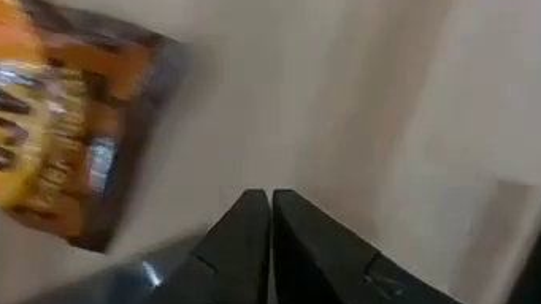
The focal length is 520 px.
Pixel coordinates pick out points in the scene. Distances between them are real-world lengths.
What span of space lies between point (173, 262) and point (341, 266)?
124mm

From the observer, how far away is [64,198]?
16.3 cm

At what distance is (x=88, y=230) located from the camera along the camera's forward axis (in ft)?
0.563

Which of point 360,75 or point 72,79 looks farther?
point 360,75

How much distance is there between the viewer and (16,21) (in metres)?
0.141

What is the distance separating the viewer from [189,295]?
63mm

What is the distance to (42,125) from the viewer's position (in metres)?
0.151

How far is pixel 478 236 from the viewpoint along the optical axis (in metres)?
0.201

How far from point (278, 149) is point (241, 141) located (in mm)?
13

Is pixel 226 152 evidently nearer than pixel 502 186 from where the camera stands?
Yes

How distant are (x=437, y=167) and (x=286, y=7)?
0.259ft

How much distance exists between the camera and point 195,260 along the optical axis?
7.3cm

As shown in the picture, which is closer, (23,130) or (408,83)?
(23,130)

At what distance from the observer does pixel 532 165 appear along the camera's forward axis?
0.194 m

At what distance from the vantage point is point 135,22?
0.505 feet

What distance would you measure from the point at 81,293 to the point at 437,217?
0.132m

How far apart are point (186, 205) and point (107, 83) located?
2.02 inches

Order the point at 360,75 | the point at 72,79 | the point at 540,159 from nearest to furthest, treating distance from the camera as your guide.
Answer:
the point at 72,79, the point at 360,75, the point at 540,159

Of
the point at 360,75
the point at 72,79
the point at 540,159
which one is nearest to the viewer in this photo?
the point at 72,79

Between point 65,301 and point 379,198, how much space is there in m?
0.119

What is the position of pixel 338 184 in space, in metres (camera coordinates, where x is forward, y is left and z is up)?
(0.185, -0.023, -0.011)

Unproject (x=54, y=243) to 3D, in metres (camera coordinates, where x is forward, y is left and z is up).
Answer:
(0.175, 0.076, -0.032)

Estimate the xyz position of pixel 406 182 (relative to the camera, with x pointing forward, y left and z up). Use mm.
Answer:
(189, -48, -11)
